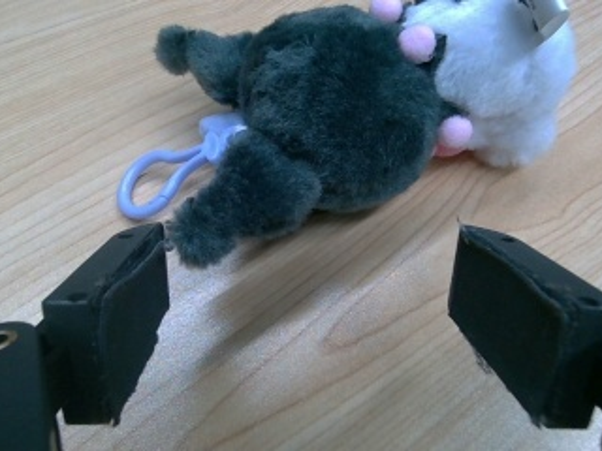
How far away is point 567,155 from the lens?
15.6 cm

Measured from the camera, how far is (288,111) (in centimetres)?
10.9

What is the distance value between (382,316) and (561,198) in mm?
78

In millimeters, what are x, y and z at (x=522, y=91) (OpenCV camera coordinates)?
(62, -38, 119)

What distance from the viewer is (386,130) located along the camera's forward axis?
0.360 ft

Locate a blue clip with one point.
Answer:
(162, 170)

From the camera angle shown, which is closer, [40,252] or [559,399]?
[559,399]

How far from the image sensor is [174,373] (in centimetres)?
11.2

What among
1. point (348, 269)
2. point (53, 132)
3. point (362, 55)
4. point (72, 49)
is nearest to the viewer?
point (362, 55)

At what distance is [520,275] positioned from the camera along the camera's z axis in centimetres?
7.3

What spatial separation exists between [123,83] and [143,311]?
0.444ft

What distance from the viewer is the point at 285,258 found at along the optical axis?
13.2cm

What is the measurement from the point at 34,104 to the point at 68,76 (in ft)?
0.069

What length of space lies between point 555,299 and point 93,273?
0.257 ft

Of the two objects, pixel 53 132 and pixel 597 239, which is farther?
pixel 53 132

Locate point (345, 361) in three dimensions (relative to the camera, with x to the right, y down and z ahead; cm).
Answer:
(1.2, 3.8, 11.5)

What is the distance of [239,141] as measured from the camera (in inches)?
4.43

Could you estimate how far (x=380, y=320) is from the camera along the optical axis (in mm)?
121
